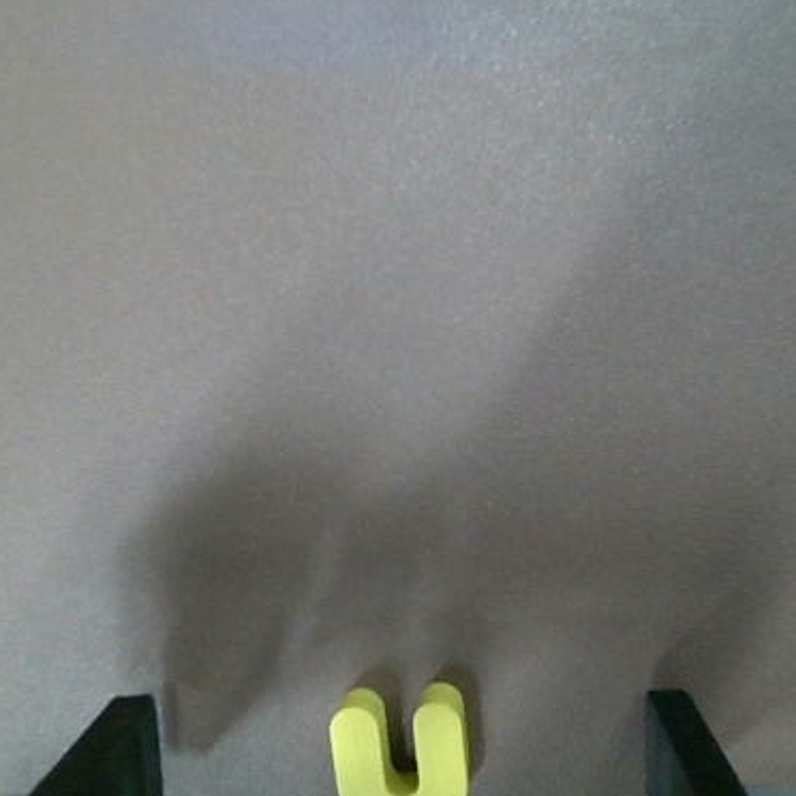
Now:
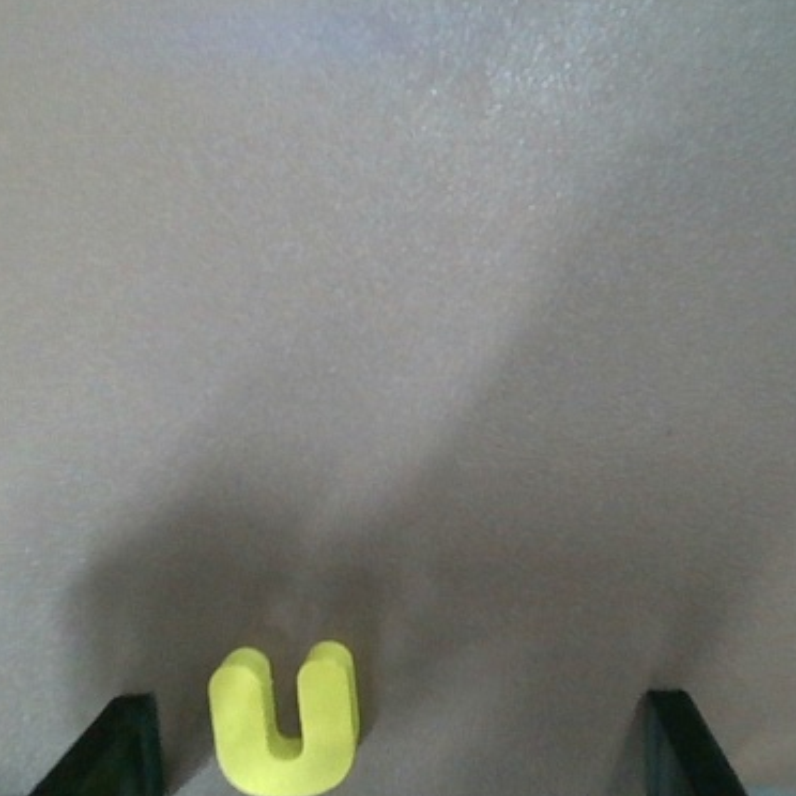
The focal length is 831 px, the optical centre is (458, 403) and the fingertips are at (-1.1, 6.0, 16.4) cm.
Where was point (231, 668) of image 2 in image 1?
[351, 709]
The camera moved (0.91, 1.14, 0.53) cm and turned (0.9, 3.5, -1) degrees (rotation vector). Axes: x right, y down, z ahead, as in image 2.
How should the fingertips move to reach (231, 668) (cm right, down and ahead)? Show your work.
In image 1: (351, 709)
Lens distortion: small
Without the rotation = (351, 709) rotated by (-0.9, -3.5, 1) degrees = (293, 725)
Shift in x = 293 - 231 = 62 px
Pixels from centre = 293 - 458 = -165 px
Depth = (focal length * move right - pixels from centre * move ahead) / shift = (831 * 0.91 - (-165) * 0.53) / 62 = (756.21 - (-87.45)) / 62 = 843.66 / 62 = 13.6 cm
Right of the camera = (x - centre x) * depth / focal length = (231 - 458) * 13.6 / 831 = -3.7 cm
Down from the camera = (y - centre y) * depth / focal length = (668 - 403) * 13.6 / 831 = 4.3 cm
From the fingertips = (right, down, depth) - fingertips = (-3.7, 4.3, 13.6) - (-1.1, 6.0, 16.4) = (-2.6, -1.7, -2.8) cm
Between the fingers? no
